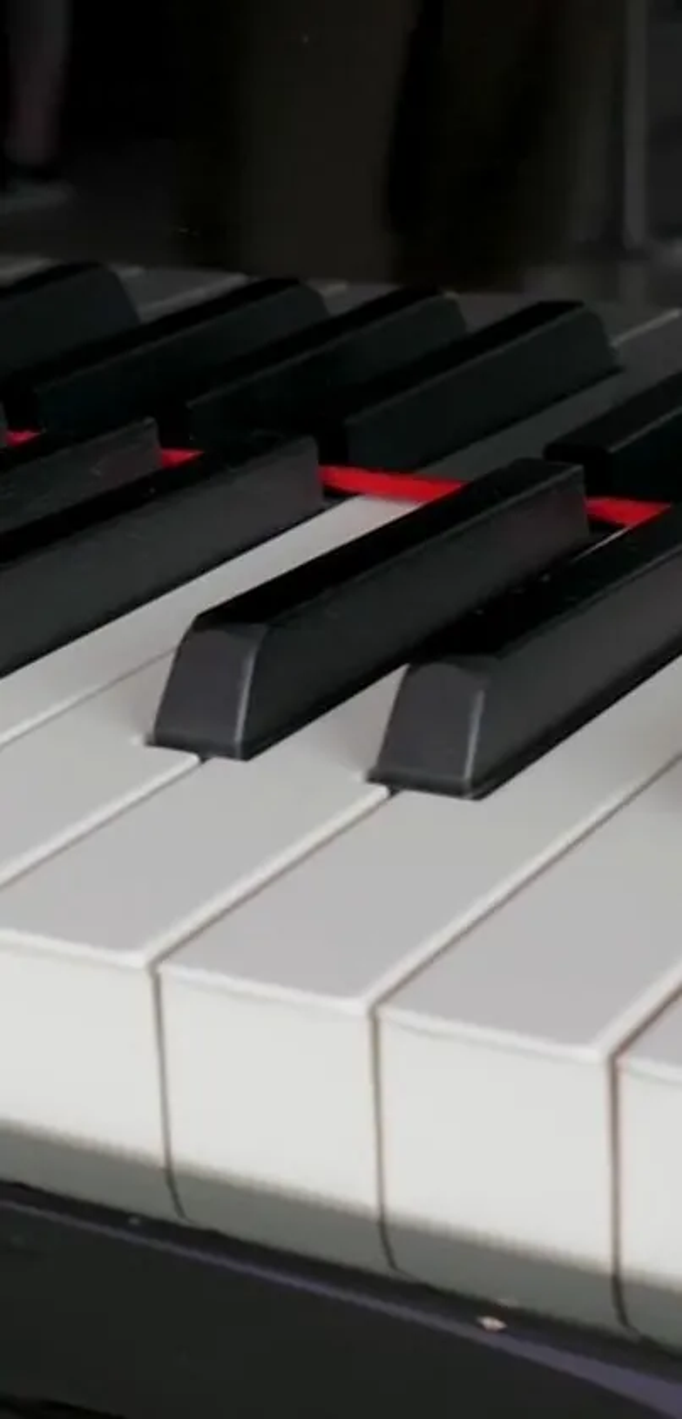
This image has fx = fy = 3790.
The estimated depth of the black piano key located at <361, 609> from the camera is 444 millimetres.
